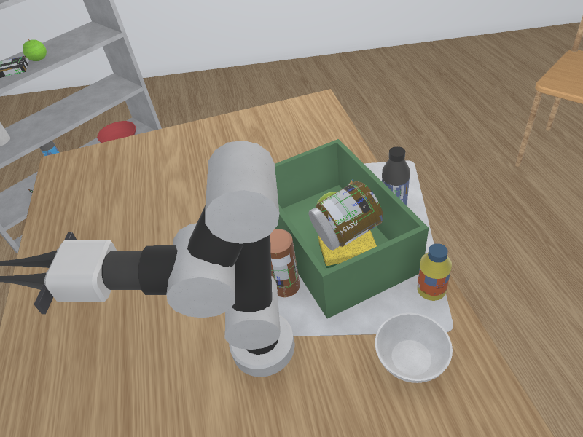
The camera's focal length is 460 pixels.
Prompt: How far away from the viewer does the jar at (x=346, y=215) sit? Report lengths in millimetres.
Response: 775 mm.

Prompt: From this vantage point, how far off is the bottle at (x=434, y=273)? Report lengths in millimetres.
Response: 750 mm.

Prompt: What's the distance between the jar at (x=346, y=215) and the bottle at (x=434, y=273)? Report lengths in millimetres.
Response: 172 mm.

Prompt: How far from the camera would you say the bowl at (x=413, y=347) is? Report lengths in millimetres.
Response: 740 mm.

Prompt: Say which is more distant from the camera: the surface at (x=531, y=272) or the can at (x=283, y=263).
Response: The surface at (x=531, y=272).

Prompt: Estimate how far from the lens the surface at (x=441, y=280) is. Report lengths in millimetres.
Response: 761 mm.

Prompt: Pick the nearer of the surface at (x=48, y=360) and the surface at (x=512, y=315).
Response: The surface at (x=48, y=360).

